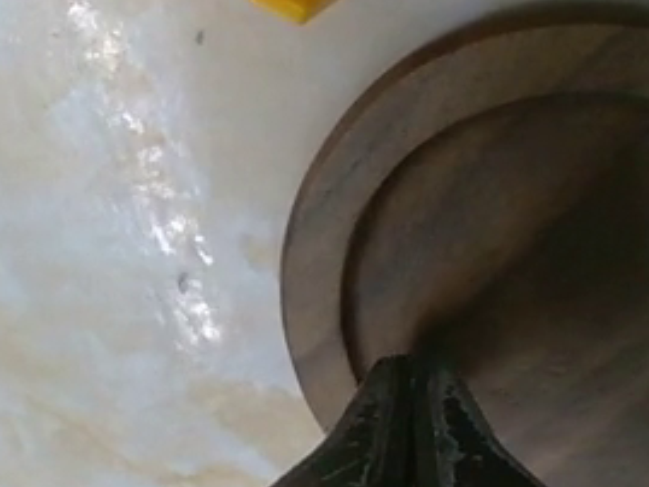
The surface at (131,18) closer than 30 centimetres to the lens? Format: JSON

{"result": true}

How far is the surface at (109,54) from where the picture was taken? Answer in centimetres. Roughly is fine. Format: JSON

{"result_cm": 15}

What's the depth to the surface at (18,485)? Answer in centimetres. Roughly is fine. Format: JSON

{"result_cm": 20}

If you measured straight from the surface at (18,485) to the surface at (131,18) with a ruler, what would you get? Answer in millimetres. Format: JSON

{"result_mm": 93}

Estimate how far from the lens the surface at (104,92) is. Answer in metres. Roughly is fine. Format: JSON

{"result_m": 0.16}

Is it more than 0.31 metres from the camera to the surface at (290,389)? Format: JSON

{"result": false}

